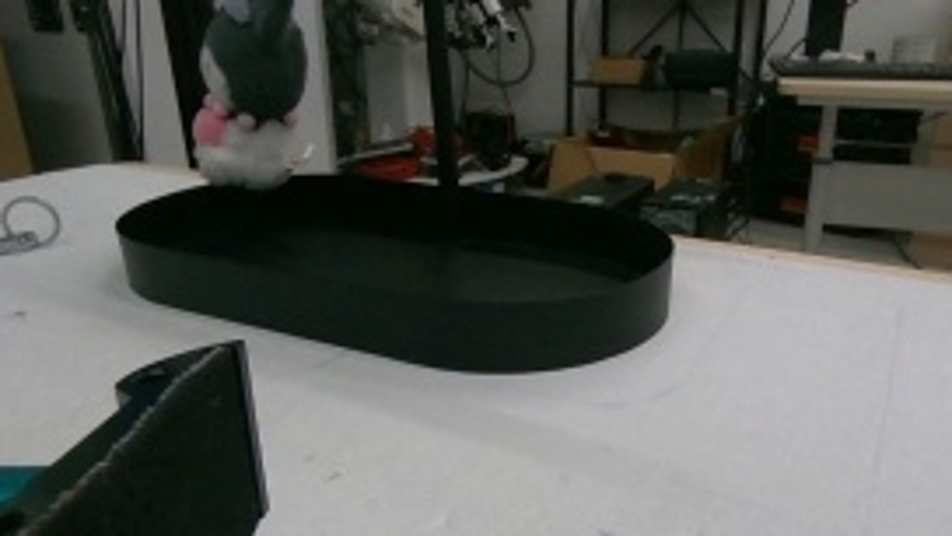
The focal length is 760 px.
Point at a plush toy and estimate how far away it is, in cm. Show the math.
Pixel: (253, 57)
Opposite edges: (200, 53), (305, 57)
Size in pixels = √((305 − 200)² + (57 − 53)²) = 105 px
Physical size ≈ 6.0 cm
Distance = focal length × physical size ÷ size in pixels = 760 × 6.0 ÷ 105 = 43.4 cm
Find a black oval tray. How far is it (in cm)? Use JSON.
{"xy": [470, 278], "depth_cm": 39.4}
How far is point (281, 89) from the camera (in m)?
0.408
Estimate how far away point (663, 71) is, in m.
3.015
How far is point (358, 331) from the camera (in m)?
0.310
